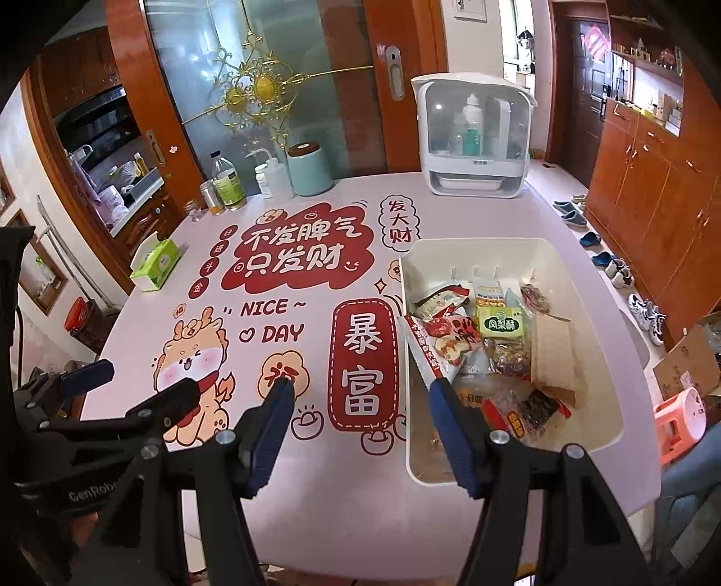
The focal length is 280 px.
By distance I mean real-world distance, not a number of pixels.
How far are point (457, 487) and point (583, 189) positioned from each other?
9.985ft

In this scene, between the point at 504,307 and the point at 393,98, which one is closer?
the point at 504,307

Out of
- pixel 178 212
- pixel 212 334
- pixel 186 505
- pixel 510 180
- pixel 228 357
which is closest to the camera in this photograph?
pixel 186 505

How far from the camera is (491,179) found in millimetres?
544

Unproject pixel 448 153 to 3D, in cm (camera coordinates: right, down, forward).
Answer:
(19.4, -34.9, 52.1)

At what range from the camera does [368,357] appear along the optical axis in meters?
0.38

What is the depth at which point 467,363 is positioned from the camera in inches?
11.70

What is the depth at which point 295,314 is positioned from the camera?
44.6cm

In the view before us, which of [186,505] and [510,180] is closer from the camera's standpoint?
[186,505]

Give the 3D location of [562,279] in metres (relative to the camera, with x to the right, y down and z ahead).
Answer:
(0.288, -0.045, 0.316)

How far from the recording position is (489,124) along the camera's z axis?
1.505ft

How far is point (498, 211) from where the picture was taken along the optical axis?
0.55m

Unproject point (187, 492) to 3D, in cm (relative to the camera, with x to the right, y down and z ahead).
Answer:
(-25.0, 26.3, 27.3)

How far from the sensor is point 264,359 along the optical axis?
0.40 meters

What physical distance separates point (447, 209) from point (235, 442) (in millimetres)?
613

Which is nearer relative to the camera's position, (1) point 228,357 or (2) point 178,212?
(1) point 228,357

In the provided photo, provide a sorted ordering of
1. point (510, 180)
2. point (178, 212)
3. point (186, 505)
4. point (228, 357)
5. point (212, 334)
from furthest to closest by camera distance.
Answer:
point (178, 212), point (510, 180), point (212, 334), point (228, 357), point (186, 505)

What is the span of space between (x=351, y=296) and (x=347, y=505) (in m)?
0.32

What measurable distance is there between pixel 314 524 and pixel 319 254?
18.24 inches

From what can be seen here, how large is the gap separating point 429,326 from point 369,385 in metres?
0.12

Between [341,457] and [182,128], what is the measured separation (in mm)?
964

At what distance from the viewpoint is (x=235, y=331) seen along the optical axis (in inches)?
17.42

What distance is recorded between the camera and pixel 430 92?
423 mm
